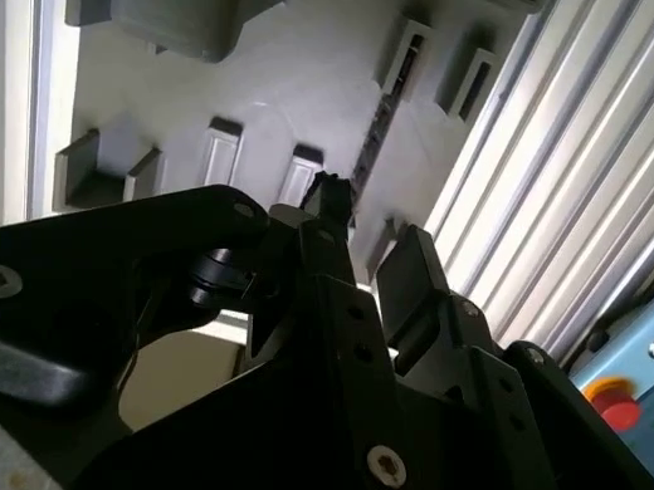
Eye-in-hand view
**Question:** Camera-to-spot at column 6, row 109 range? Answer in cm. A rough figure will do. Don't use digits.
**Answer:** twenty-eight centimetres

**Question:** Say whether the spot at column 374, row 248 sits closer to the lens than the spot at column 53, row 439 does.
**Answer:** nope

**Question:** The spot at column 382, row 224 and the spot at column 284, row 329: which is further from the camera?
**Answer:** the spot at column 382, row 224

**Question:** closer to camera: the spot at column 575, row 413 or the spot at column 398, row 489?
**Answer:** the spot at column 398, row 489

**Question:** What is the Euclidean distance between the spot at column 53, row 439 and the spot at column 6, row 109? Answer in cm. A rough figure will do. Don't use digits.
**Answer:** twenty-seven centimetres

